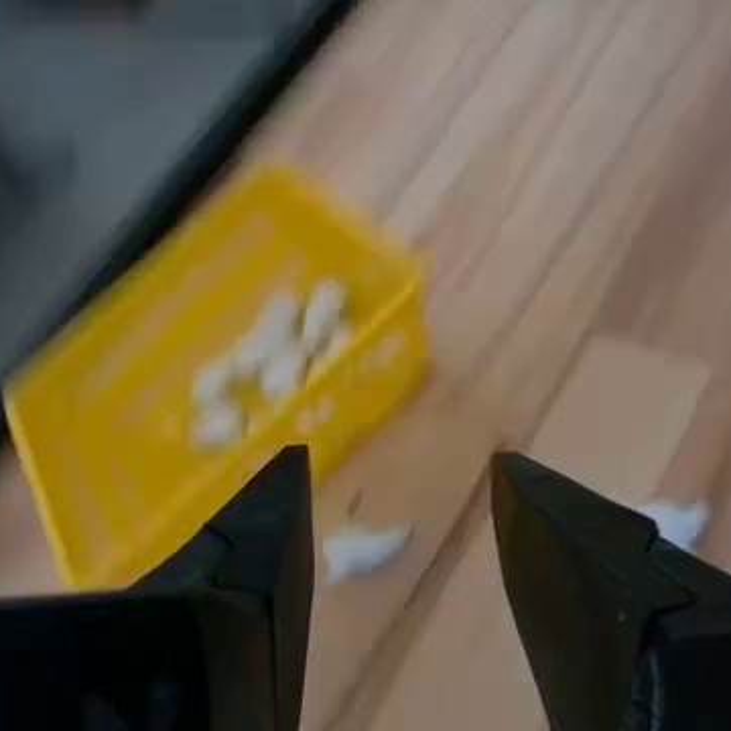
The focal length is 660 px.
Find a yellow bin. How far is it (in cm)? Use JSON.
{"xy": [130, 490], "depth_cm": 26.8}
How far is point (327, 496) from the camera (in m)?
0.248
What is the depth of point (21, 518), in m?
0.312
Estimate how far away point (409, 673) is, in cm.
20.3
